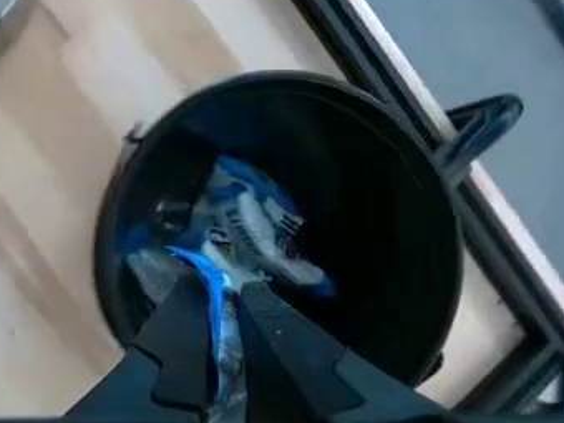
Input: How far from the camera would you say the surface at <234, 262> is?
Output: 11.3 inches
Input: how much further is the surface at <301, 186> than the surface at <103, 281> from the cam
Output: 4.8 inches
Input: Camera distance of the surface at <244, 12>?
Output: 13.1 inches
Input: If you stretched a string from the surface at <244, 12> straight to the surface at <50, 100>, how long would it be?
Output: 5.1 inches
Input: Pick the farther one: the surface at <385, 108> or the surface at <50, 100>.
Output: the surface at <50, 100>
